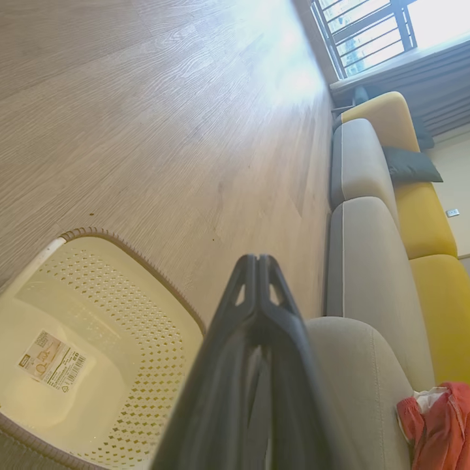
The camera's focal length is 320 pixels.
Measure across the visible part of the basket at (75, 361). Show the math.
Actual span: about 23.1 cm
Edges: (26, 444), (139, 256)
Apparent span = sqrt((139 - 26)^2 + (444 - 256)^2) = 219 px
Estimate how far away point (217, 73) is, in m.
1.189
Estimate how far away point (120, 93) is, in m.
0.722
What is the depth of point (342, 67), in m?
3.680
